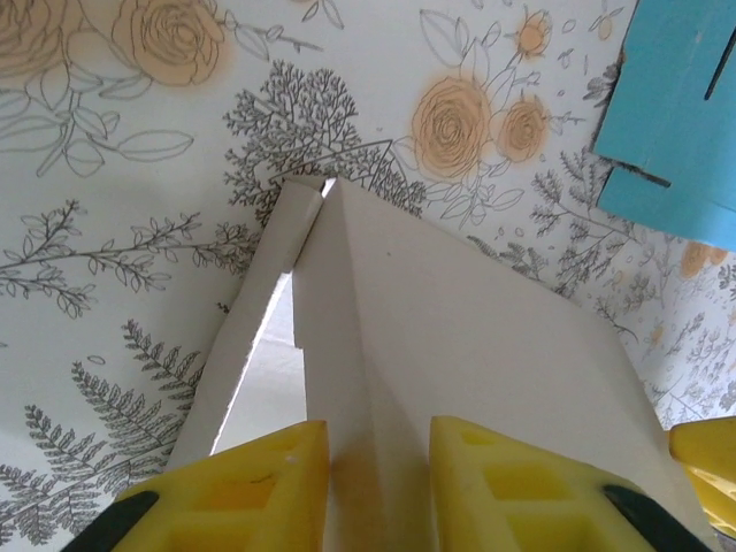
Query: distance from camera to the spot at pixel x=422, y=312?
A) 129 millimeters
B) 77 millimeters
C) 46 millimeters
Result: A
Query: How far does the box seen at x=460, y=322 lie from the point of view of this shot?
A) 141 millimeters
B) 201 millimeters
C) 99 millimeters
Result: A
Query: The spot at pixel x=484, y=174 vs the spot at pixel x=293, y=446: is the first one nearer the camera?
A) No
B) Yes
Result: A
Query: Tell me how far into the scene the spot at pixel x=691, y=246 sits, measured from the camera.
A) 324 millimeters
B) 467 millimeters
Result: A
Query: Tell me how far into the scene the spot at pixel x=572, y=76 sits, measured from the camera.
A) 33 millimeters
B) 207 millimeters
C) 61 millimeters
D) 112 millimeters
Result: B
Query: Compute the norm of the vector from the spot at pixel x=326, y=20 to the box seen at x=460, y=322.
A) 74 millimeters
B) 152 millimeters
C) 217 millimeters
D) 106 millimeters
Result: D
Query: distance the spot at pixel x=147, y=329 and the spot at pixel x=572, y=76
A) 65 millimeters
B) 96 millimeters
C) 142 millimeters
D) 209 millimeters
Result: D
